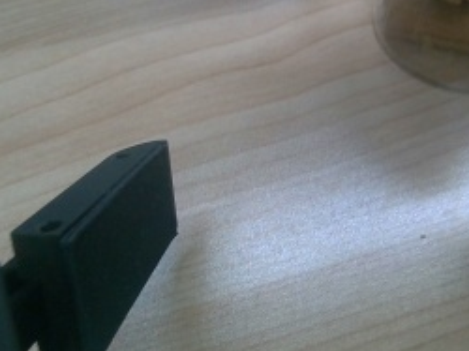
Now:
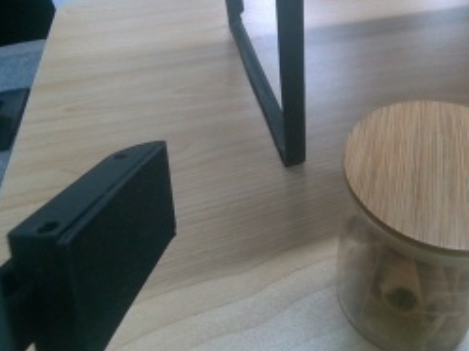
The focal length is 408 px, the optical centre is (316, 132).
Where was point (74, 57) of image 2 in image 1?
out of view
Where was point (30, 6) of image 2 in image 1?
out of view
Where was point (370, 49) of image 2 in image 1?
out of view
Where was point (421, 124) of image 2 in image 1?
out of view
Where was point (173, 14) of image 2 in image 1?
out of view
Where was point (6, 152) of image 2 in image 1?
out of view
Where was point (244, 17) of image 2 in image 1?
out of view
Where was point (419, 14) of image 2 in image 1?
out of view
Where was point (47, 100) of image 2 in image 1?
out of view
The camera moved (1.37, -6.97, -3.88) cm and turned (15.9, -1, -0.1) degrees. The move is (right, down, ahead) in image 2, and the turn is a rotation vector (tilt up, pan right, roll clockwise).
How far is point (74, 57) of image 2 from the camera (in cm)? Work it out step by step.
Same point in image 1: out of view, so can't triangulate
Estimated depth ≈ 33.7 cm
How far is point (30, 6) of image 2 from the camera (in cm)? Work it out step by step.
Same point in image 1: out of view, so can't triangulate
Estimated depth ≈ 110.0 cm
